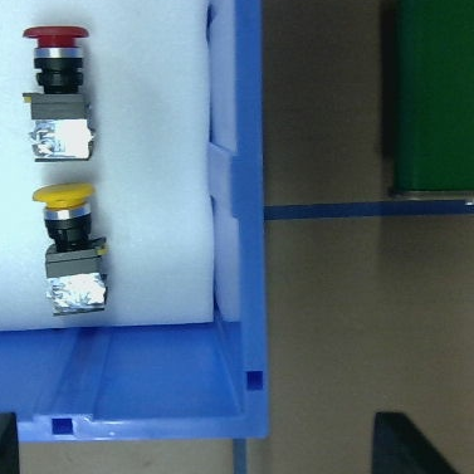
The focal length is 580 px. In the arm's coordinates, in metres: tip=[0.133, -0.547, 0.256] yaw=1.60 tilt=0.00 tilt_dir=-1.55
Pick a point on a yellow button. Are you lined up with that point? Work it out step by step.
Yellow button: pixel (60, 196)
Where the gripper would land: (178, 264)
Offset right in the image: about -0.071 m
Offset up in the image: about 0.048 m
Image right, in the arm's axes = (cos(yaw), sin(yaw)) = (cos(1.60), sin(1.60)) = (-0.029, 1.000)
Image up, in the arm's axes = (-sin(yaw), cos(yaw)) = (-1.000, -0.029)
Move = offset right * image right + offset up * image up = -0.071 * (-0.029, 1.000) + 0.048 * (-1.000, -0.029) = (-0.046, -0.072) m
Target = tip + move = (0.133, -0.547) + (-0.046, -0.072) = (0.087, -0.619) m
Distance to move = sqrt((-0.046)^2 + (-0.072)^2) = 0.085 m
Lined up (within 0.02 m)? 0.085 >= 0.02, so no
